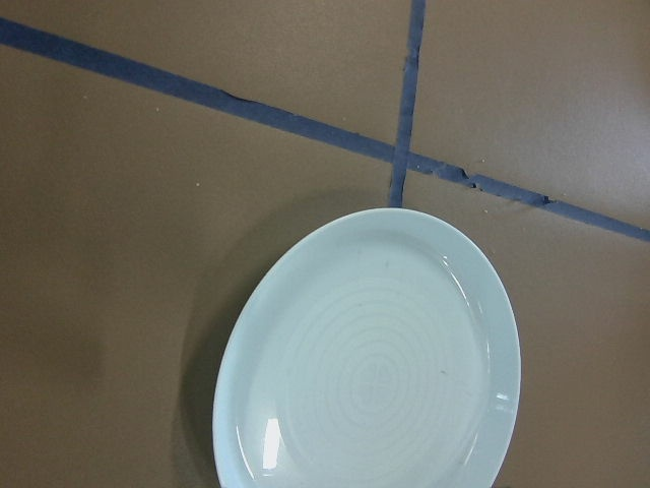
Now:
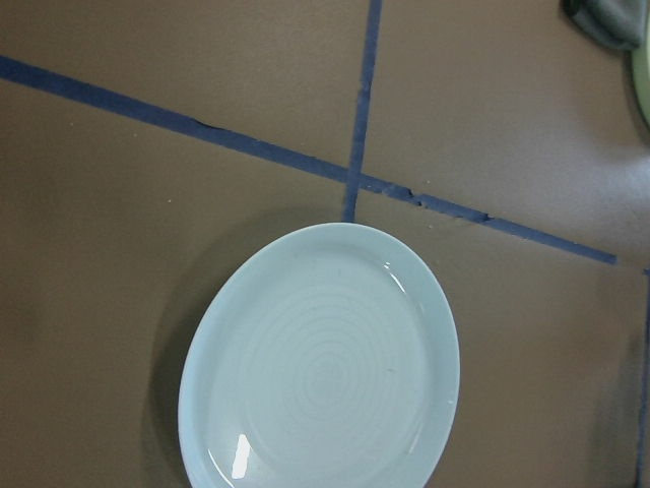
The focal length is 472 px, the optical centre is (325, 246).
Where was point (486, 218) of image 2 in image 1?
[546, 201]
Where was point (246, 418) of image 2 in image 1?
[286, 429]
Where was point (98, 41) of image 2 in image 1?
[112, 0]
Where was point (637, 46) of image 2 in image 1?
out of view
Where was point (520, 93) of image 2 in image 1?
[582, 60]
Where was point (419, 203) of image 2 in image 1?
[474, 185]
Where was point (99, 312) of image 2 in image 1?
[120, 313]
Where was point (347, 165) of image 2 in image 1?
[394, 142]
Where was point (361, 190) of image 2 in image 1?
[409, 171]
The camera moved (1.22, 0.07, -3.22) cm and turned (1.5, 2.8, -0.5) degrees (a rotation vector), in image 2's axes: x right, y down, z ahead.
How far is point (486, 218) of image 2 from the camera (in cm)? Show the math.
In image 1: (546, 201)
Lens distortion: small
Without the rotation = (546, 201) rotated by (-1.5, -2.8, 0.5) degrees = (518, 216)
Parallax in x = 518 - 486 = 32 px
Pixels from centre = 518 - 325 = 193 px
Depth = (focal length * move right - pixels from centre * move ahead) / parallax = (472 * 1.22 - 193 * (-3.22)) / 32 = (575.84 - (-621.46)) / 32 = 1197.3 / 32 = 37.4 cm
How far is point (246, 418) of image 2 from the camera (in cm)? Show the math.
In image 1: (286, 429)
Lens distortion: small
Without the rotation = (286, 429) rotated by (-1.5, -2.8, 0.5) degrees = (260, 444)
Parallax in y = 444 - 418 = 26 px
Pixels from centre = 444 - 246 = 198 px
Depth = (focal length * move down - pixels from centre * move ahead) / parallax = (472 * 0.07 - 198 * (-3.22)) / 26 = (33.04 - (-637.56)) / 26 = 670.6 / 26 = 25.8 cm
